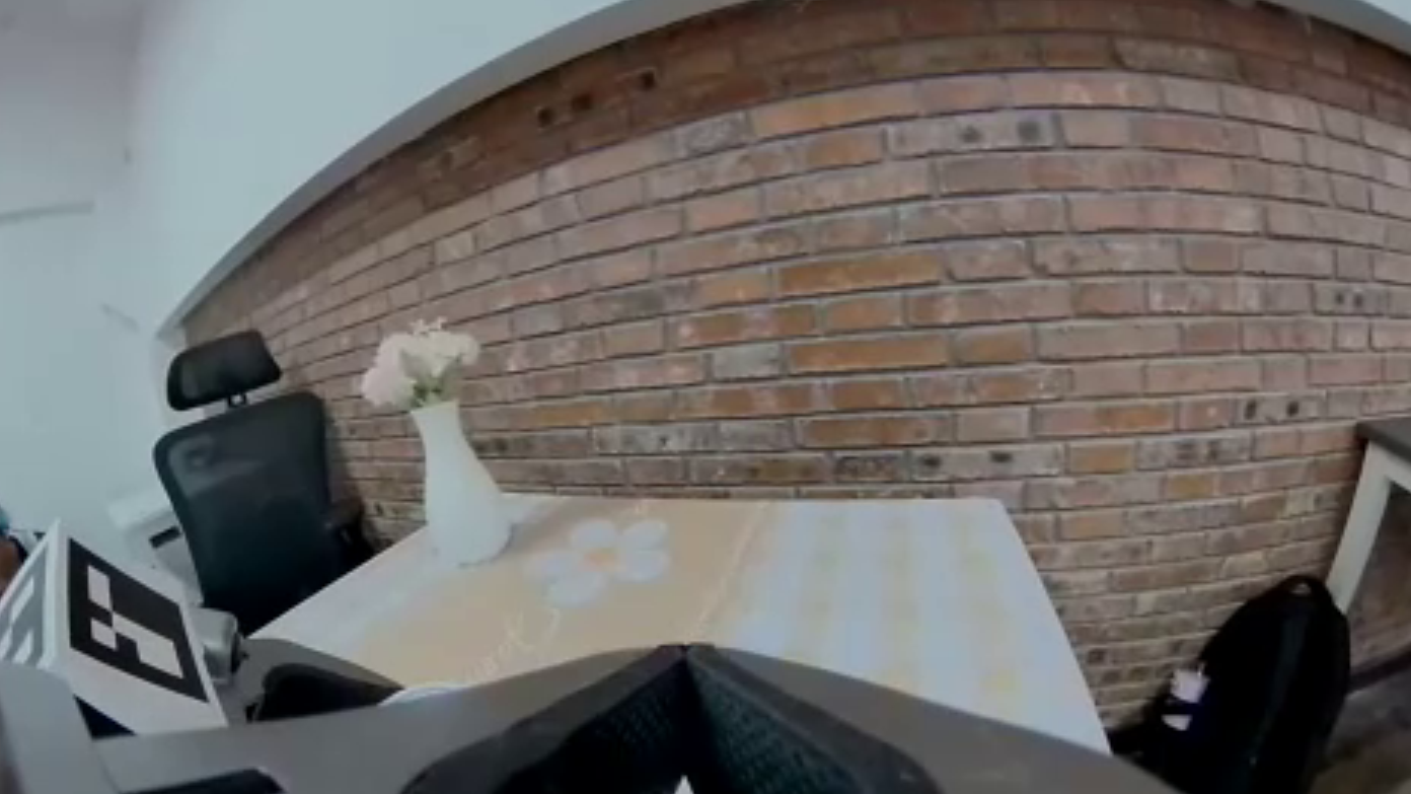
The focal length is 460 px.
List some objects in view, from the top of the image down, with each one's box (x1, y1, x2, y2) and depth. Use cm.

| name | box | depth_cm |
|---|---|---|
| white flower | [359, 322, 480, 408] | 46.5 |
| white vase | [411, 402, 511, 566] | 52.4 |
| white flower | [526, 517, 669, 608] | 52.5 |

